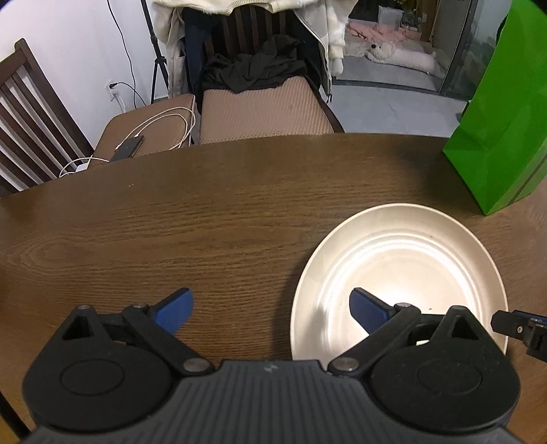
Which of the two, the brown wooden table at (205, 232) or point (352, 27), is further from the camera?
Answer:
point (352, 27)
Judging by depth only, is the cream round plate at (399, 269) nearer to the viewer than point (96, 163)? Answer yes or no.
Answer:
yes
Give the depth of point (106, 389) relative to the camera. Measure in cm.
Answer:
approximately 4.1cm
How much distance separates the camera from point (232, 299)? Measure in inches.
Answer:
approximately 8.0in
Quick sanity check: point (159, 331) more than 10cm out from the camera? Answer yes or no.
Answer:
no
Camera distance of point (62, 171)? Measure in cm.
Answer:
approximately 63.6cm
